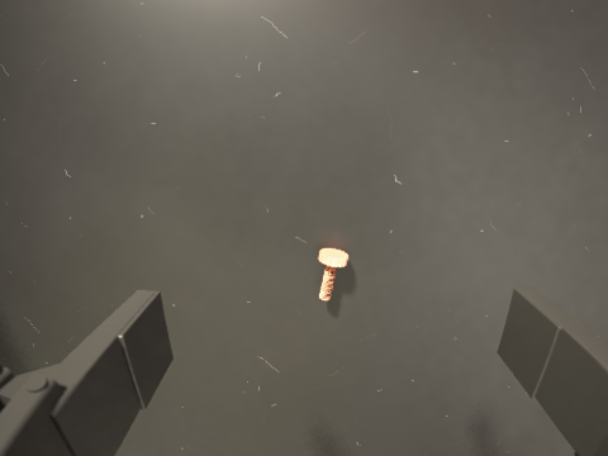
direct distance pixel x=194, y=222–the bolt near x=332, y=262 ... 75 mm
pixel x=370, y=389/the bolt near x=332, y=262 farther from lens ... pixel x=370, y=389
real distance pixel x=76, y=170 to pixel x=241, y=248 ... 110 mm
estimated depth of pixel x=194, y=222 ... 177 mm
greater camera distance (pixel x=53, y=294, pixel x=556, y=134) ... pixel x=53, y=294
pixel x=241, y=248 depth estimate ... 180 mm
